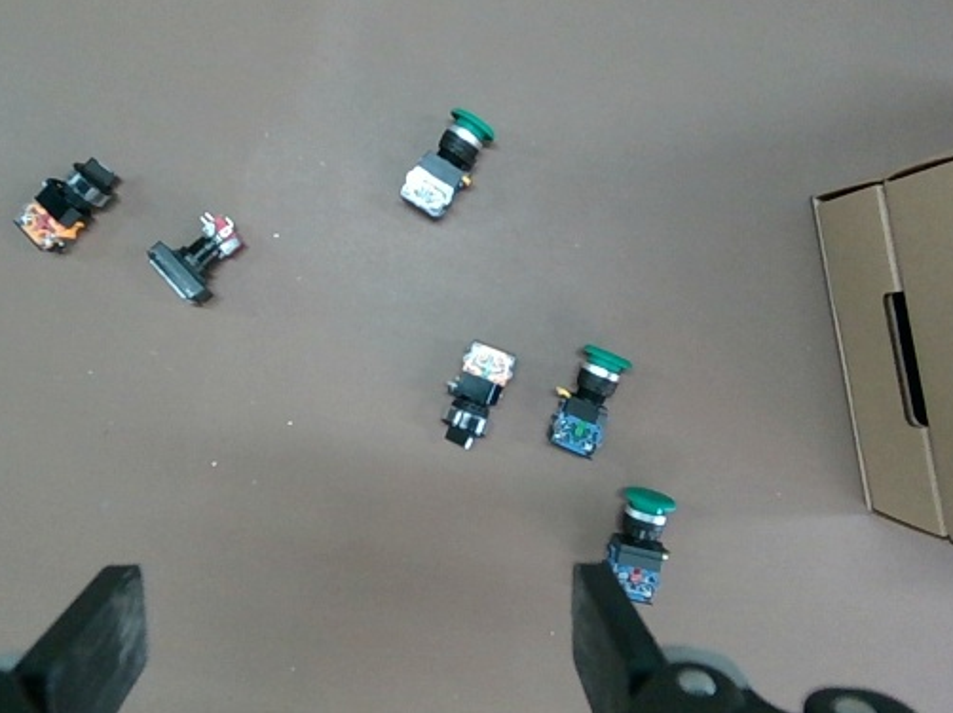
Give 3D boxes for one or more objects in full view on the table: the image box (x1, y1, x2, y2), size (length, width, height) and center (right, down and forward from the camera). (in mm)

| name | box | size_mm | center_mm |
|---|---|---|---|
| green push button switch | [623, 487, 676, 516] | [31, 14, 33] | [125, 105, 557] |

